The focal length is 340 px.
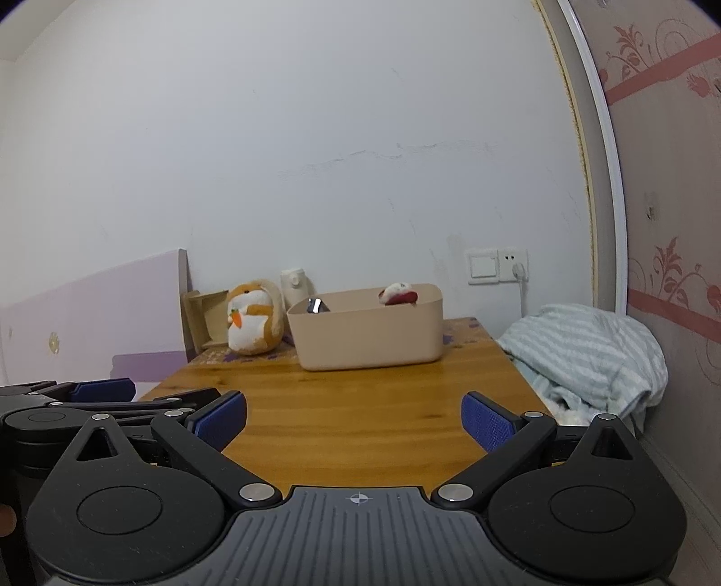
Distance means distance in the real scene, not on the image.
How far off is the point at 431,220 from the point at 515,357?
15.92 inches

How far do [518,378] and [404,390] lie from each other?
19.7 centimetres

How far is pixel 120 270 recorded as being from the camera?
862mm

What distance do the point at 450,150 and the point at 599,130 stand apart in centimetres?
49.2

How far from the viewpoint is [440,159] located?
789 mm

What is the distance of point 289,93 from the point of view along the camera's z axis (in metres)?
0.759

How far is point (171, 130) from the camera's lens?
2.607 feet

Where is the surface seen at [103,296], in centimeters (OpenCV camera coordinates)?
(-84.2, -6.3, 87.1)

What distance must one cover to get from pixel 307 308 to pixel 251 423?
30.1 cm

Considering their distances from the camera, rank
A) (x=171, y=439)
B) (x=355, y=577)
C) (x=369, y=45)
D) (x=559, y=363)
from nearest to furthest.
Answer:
(x=355, y=577) → (x=171, y=439) → (x=559, y=363) → (x=369, y=45)

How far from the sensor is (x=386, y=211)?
835 mm

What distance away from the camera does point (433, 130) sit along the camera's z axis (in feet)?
2.522

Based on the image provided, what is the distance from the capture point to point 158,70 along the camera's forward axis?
73.8 centimetres

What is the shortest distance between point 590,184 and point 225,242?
1.068 m

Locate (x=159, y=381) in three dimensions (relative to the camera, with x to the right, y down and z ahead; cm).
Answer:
(-60.0, 19.6, 86.9)

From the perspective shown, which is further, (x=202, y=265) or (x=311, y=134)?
(x=202, y=265)

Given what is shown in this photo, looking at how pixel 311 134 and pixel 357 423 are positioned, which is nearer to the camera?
pixel 357 423

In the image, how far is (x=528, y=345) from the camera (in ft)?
2.091

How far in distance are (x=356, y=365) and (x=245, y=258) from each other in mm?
477

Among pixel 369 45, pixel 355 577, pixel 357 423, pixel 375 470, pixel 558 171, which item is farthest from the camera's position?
pixel 558 171

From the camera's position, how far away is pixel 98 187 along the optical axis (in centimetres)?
84.8

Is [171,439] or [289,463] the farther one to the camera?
[289,463]

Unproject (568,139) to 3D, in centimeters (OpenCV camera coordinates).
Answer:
(60.5, -51.1, 73.4)
